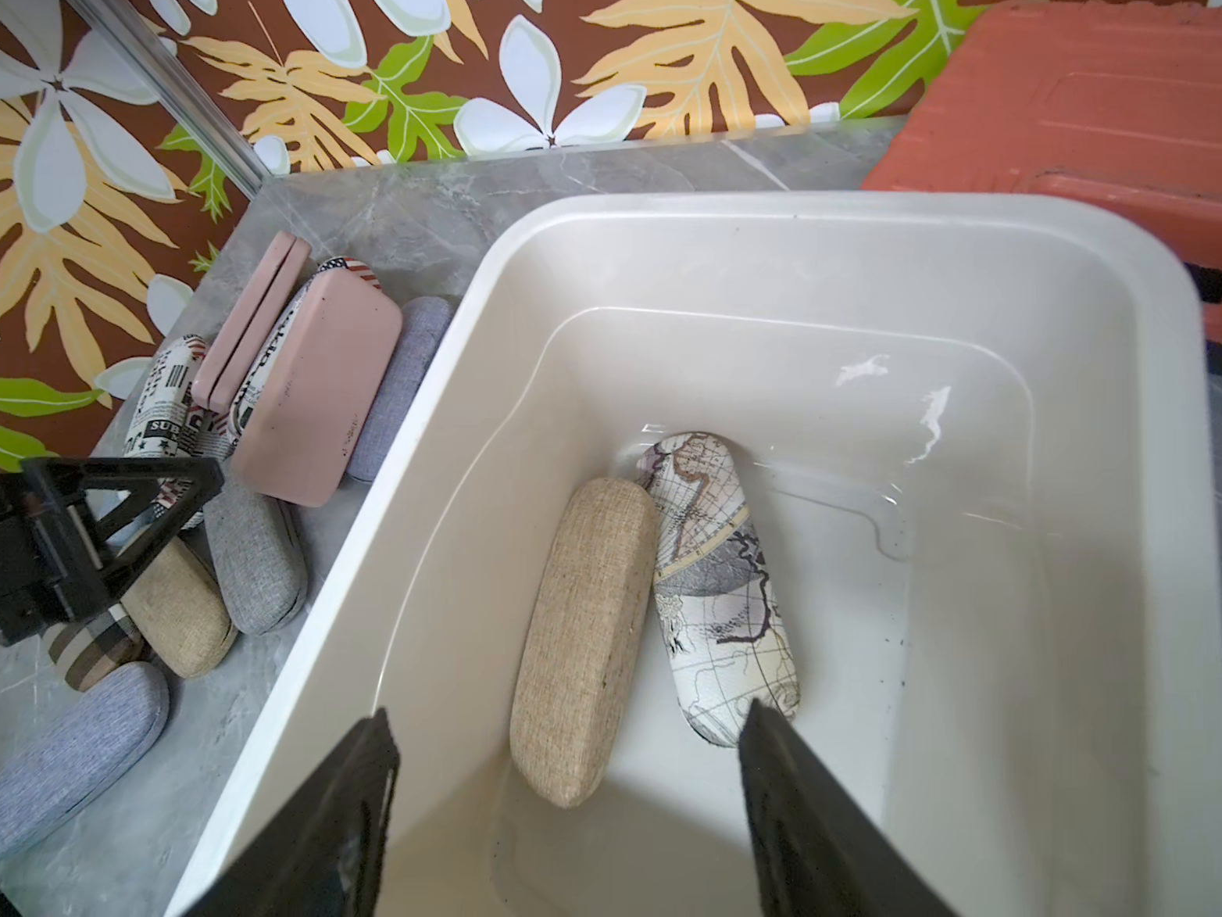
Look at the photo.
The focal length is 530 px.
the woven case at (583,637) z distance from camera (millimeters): 272
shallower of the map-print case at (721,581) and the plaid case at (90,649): map-print case
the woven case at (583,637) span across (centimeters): 6.1
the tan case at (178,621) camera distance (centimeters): 39.8
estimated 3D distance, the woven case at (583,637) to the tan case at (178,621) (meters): 0.325
